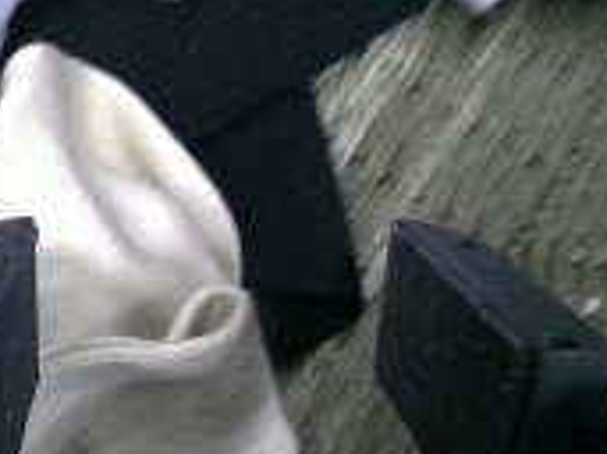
- Distance, the point at <19, 168> to the point at <512, 40>?
1. 63 mm
2. 137 mm
- 2.
- Please report the distance between the lens and the point at <601, 154>.
1. 100 mm
2. 200 mm
- 2.
- How far does the point at <512, 40> lie from the point of view of this shot?
1. 620 mm
2. 361 mm
3. 210 mm
4. 1065 mm
- 3.
- What's the front-to-back distance from the point at <211, 189> to the point at <378, 434>, relative to the camera?
1. 237 mm
2. 122 mm
3. 63 mm
4. 32 mm
- 4.
- Which one is less deep in the scene, the point at <19, 168> or the point at <353, 140>?
1. the point at <19, 168>
2. the point at <353, 140>
- 1.
- What is the depth value of the point at <562, 399>?
1. 23 mm
2. 81 mm
3. 43 mm
- 2.
